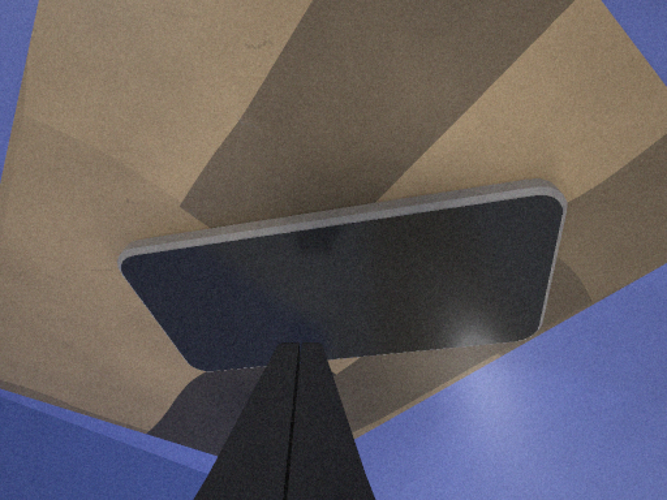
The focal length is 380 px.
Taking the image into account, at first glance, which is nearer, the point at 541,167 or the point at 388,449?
the point at 541,167

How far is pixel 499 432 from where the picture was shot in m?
0.222

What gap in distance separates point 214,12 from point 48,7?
0.040m

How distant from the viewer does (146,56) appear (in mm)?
99

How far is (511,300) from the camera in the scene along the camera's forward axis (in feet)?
0.459

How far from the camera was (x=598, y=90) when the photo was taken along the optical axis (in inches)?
3.98

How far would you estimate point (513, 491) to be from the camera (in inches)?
10.88

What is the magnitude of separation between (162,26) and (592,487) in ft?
1.189

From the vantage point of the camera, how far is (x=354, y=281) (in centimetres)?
13.6

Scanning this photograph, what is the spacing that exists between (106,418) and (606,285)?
26.4cm

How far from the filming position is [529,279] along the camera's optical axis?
133mm

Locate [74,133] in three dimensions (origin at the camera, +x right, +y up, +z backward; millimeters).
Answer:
(-77, 35, -112)

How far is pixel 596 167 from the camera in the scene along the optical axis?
0.115m

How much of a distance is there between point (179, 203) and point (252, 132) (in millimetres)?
37

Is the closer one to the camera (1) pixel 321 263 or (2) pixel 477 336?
(1) pixel 321 263

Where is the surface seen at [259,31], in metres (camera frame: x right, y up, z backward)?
(-0.018, 0.054, -0.094)

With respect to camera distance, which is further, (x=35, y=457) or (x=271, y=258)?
(x=35, y=457)

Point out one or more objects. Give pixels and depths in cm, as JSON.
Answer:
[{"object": "phone", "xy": [357, 276], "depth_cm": 13.4}]
